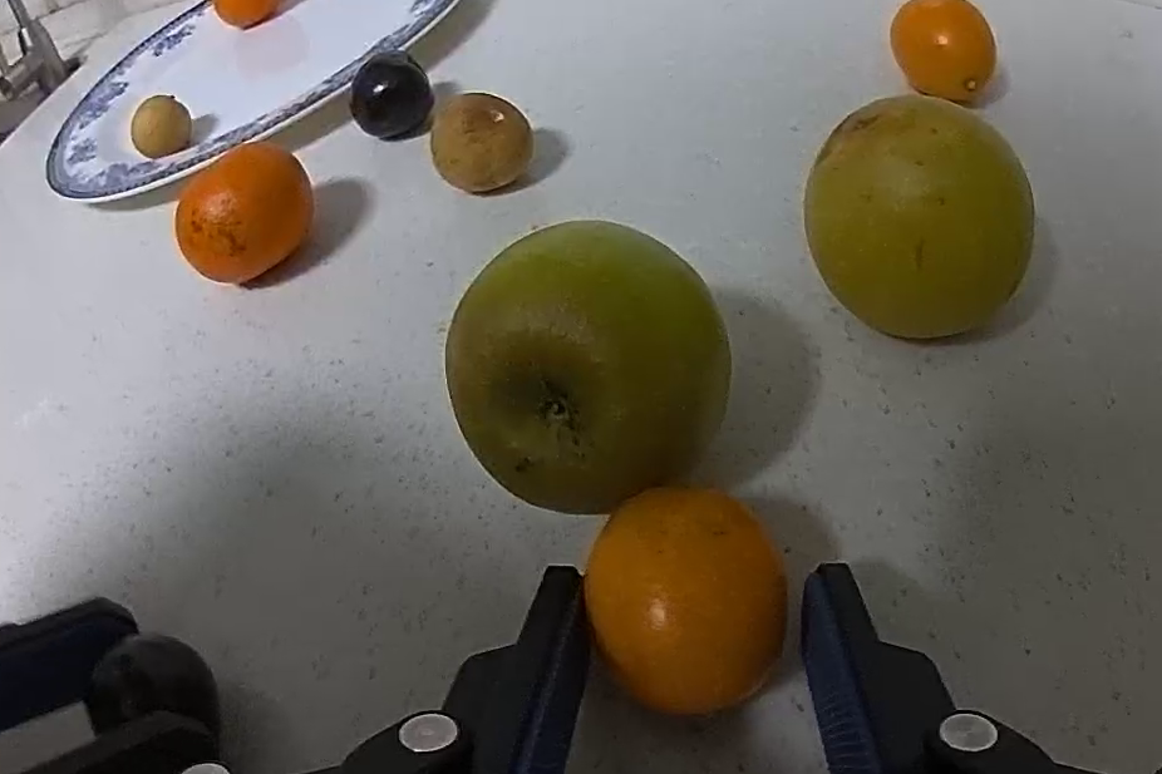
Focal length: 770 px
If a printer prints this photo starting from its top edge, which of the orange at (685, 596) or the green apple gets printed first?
the green apple
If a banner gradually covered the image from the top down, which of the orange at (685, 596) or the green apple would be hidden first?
the green apple
